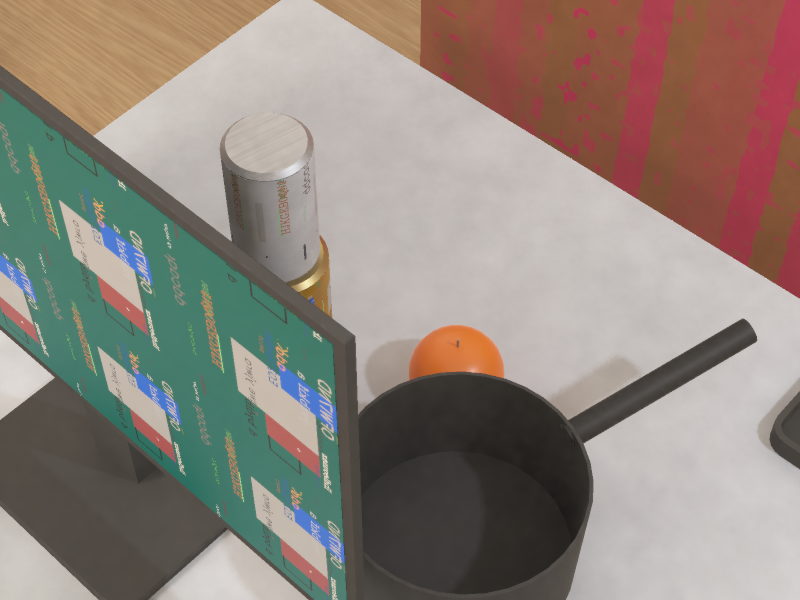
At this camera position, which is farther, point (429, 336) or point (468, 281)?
point (468, 281)

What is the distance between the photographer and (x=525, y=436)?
1263 millimetres

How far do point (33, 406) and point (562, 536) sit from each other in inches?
18.51

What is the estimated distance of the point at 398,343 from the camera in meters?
1.388

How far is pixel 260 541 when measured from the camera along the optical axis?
3.642 feet

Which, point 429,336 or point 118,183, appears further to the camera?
point 429,336

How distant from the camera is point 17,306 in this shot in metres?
1.186

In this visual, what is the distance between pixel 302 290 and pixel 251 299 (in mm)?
296

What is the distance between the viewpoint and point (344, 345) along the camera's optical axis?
0.806m

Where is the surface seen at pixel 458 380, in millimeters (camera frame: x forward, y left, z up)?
(1233, -47, -65)

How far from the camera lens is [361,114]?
1.564 metres

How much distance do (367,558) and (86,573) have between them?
0.255 m

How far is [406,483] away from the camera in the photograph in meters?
1.294

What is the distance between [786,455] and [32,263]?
651 millimetres

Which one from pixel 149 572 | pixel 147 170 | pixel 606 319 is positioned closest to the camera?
pixel 149 572

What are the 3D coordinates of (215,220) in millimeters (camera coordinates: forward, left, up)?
(1476, 178, 77)

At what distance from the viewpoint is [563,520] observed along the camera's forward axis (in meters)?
1.272
